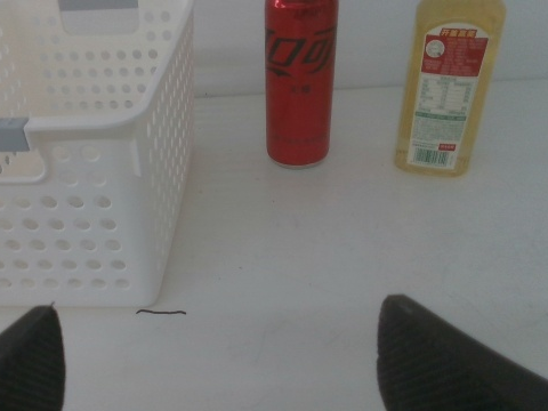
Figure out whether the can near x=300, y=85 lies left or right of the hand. Right
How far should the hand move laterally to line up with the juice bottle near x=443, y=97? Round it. Right: 0.17 metres
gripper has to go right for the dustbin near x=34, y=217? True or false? False
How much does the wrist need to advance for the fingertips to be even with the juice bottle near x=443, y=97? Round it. 0.29 metres
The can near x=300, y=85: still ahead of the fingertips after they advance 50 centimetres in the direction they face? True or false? False
